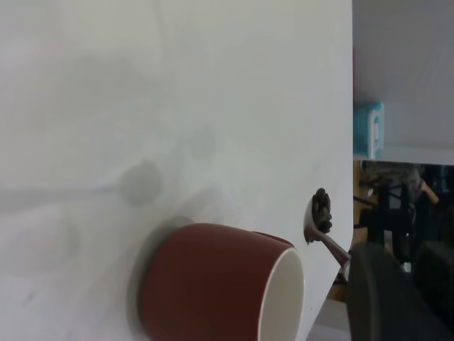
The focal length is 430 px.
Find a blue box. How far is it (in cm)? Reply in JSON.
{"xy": [370, 128], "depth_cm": 144.5}
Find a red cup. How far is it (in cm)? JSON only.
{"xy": [206, 285], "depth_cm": 25.5}
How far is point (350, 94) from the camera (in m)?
0.718
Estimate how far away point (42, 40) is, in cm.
20.7
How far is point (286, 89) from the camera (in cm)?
47.2
